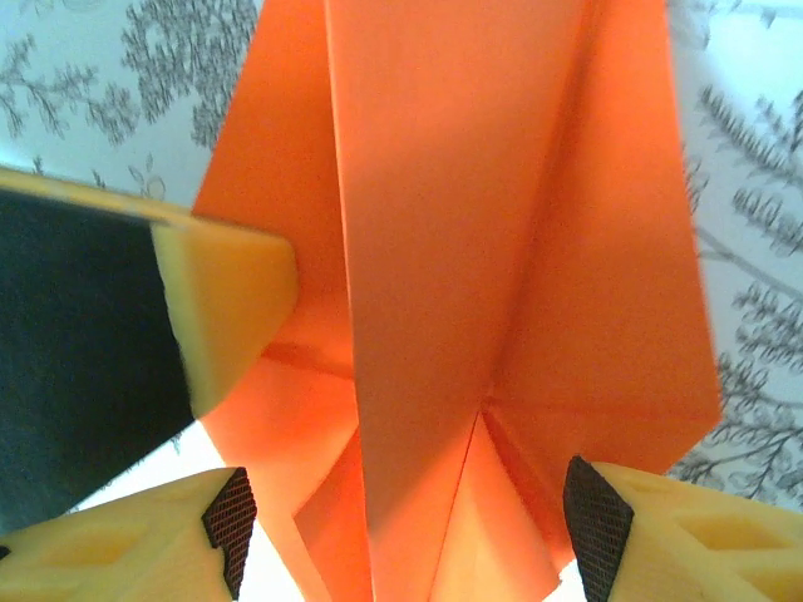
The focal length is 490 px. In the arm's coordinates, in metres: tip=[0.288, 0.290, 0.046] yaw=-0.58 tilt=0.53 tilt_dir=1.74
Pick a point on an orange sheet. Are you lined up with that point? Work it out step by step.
Orange sheet: pixel (489, 184)
Where the gripper would land: (440, 454)
Offset right in the image ≈ 0.012 m
Offset up in the image ≈ 0.058 m
Image right, in the arm's axes = (cos(yaw), sin(yaw)) = (cos(-0.58), sin(-0.58)) = (0.836, -0.548)
Image up, in the arm's axes = (-sin(yaw), cos(yaw)) = (0.548, 0.836)
Move = offset right · image right + offset up · image up = 0.012 · (0.836, -0.548) + 0.058 · (0.548, 0.836) = (0.042, 0.042) m
Goal = tip + move = (0.288, 0.290) + (0.042, 0.042) = (0.330, 0.332) m
Distance to move = √(0.042² + 0.042²) = 0.059 m
Lined up (within 0.02 m)? 0.059 ≥ 0.02, so no
